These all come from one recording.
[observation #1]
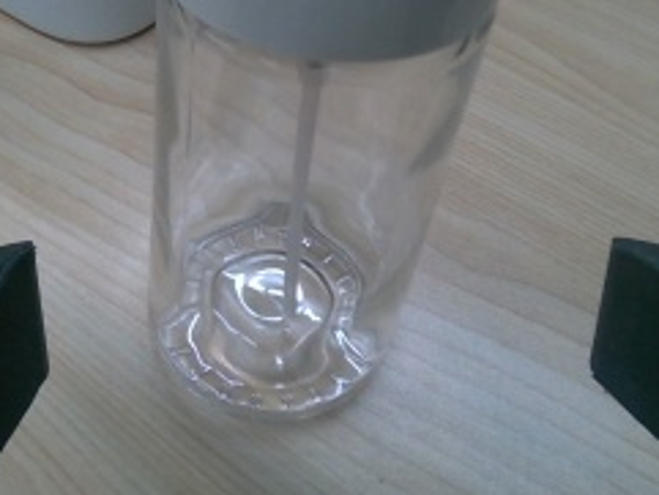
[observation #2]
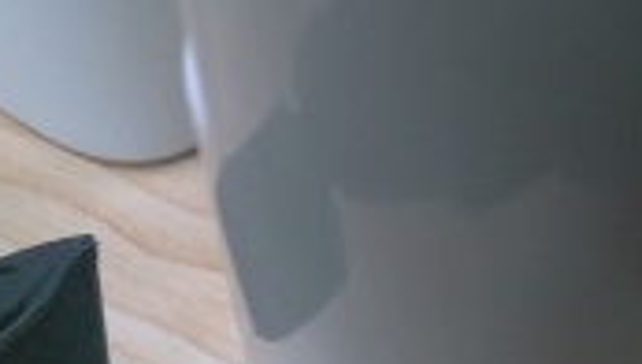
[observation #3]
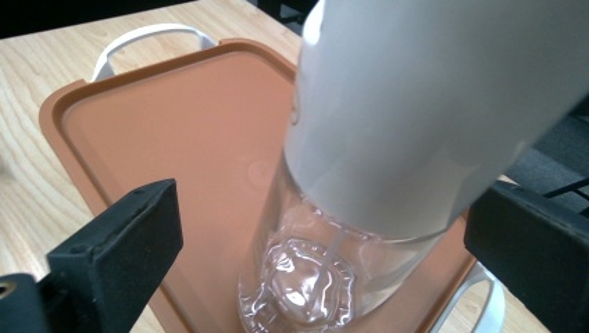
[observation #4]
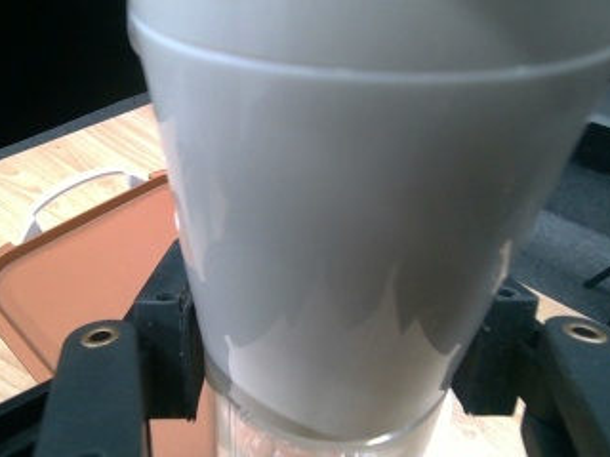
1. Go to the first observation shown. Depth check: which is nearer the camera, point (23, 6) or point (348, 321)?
Point (348, 321)
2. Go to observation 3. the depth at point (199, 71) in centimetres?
24.3 centimeters
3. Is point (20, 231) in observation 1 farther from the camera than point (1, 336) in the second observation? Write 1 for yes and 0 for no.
1
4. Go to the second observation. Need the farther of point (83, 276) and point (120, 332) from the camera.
Point (120, 332)
